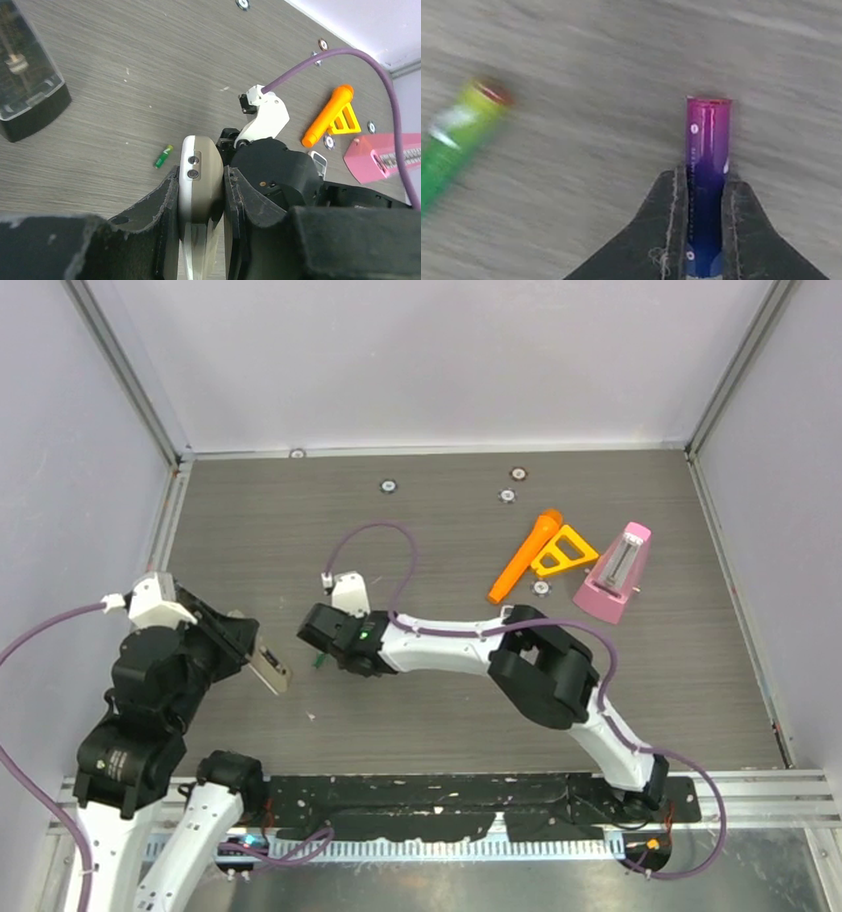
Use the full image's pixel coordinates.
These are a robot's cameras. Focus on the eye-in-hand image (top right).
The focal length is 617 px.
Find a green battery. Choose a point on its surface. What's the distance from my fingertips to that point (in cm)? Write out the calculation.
Where the fingertips would meet: pixel (705, 194), depth ~ 14.9 cm
Green battery: pixel (443, 154), depth ~ 14.4 cm
Ahead = object depth - fingertip depth = 14.4 - 14.9 = -0.5 cm
Right of the fingertips ~ -6.2 cm
Down from the fingertips ~ -1.0 cm
Total distance = sqrt(ahead**2 + right**2 + down**2) = sqrt((-0.5)**2 + (-6.2)**2 + (-1.0)**2) = 6.3 cm
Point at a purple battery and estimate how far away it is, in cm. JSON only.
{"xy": [707, 140], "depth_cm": 14.2}
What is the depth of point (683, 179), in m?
0.14
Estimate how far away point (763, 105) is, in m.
0.15
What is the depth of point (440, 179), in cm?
14.7
